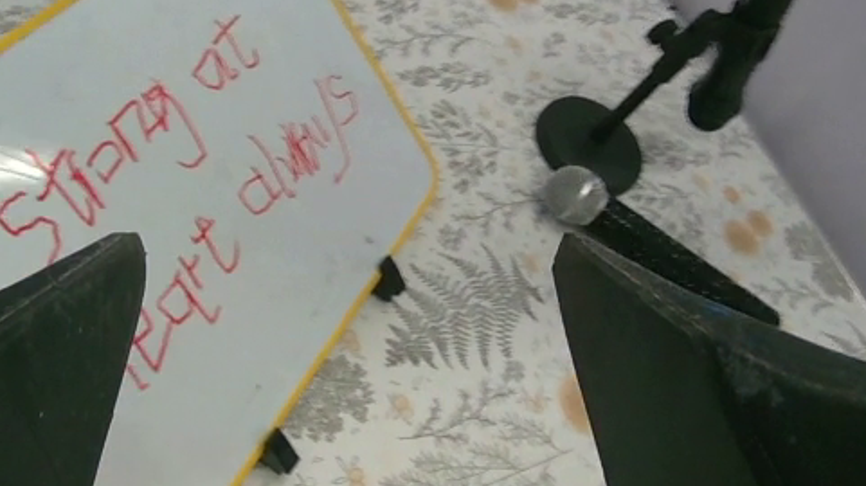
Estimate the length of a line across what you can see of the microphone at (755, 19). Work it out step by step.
Real size ≈ 3.8 cm
Edges: (732, 7), (777, 31)
Size in pixels = √((777 - 732)² + (31 - 7)²) = 51 px
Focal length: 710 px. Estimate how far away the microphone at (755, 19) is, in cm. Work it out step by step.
Depth = focal length × real size / size in pixels = 710 × 3.8 / 51 = 52.9 cm
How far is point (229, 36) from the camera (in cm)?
45.1
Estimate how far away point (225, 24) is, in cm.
45.0
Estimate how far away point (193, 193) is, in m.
0.421
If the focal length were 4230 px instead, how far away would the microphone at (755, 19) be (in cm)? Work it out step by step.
Depth = focal length × real size / size in pixels = 4230 × 3.8 / 51 = 315.2 cm
